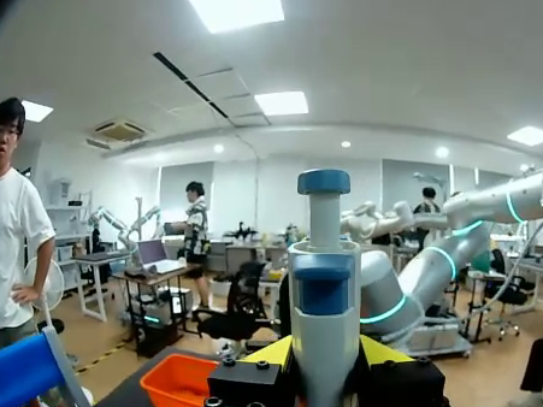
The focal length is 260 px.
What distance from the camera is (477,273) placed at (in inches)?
64.46

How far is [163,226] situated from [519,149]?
19.534 feet

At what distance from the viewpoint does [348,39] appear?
5.663ft

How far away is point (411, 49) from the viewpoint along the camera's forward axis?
5.458 ft

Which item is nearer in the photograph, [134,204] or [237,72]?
[237,72]

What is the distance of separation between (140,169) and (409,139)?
587.2cm

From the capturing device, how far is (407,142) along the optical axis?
3.793 m

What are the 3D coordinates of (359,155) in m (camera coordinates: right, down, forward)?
(1.748, -1.009, 4.955)

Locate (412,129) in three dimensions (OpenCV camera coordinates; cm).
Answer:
(208.0, -122.2, 339.6)

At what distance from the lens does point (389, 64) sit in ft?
6.466

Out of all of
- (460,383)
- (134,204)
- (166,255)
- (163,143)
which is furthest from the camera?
(134,204)

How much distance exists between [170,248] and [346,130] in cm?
414.9

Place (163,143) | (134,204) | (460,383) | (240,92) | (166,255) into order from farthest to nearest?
(134,204), (163,143), (240,92), (166,255), (460,383)

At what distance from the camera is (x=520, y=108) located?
5.928ft

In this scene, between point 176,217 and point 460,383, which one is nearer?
point 460,383

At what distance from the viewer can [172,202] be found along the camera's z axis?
5889mm

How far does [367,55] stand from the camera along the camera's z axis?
6.280 ft

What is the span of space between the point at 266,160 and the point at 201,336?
12.747 ft

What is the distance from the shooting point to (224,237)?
15.089 feet

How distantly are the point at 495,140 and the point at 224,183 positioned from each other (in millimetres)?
5363

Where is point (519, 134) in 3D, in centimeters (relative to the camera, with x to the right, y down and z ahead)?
(348.1, -124.9, 232.7)

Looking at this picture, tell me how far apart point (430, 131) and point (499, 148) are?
1407 mm
